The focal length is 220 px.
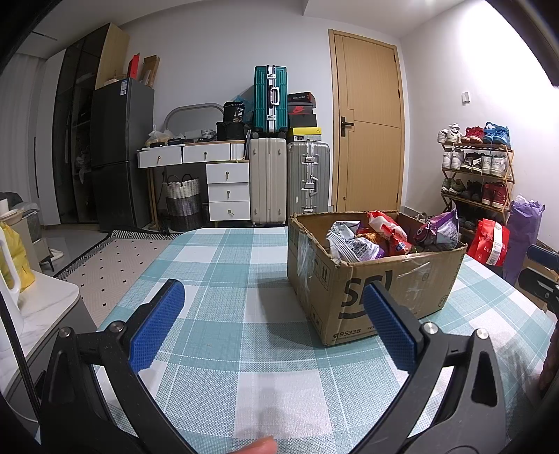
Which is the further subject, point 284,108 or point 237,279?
point 284,108

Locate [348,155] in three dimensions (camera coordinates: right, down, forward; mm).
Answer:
(954, -841, 2578)

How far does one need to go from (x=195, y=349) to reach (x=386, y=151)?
3.159 metres

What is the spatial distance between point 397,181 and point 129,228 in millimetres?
3511

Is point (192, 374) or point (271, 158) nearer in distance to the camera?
point (192, 374)

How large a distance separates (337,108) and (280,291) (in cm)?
270.2

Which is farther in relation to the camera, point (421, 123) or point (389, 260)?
point (421, 123)

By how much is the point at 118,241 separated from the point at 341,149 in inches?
107.20

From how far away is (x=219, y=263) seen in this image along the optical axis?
39.2 cm

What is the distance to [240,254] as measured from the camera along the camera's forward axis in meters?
0.433

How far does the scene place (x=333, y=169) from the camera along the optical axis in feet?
8.536

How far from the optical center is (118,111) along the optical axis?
154.3 cm

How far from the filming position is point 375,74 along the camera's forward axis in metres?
2.307

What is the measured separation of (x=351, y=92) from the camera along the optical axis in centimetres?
234.9

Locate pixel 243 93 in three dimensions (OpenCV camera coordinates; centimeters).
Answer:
(-36.7, -149.5, 220.5)

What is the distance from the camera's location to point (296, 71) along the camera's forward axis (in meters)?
2.200

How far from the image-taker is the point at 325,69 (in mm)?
2226

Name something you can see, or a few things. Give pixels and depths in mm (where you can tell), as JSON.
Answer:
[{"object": "open cardboard box", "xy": [391, 286]}, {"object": "checked tablecloth", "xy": [245, 314], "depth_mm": 258}]
